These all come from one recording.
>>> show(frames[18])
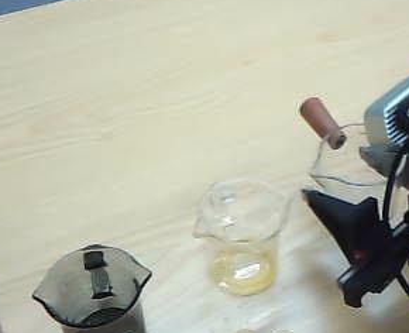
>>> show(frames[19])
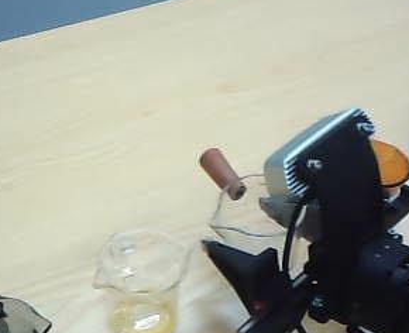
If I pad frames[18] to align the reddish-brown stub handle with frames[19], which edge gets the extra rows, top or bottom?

top

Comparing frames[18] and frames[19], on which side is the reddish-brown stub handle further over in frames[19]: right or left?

left

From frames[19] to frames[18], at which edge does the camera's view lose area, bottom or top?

top

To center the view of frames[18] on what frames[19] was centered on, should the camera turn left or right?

right

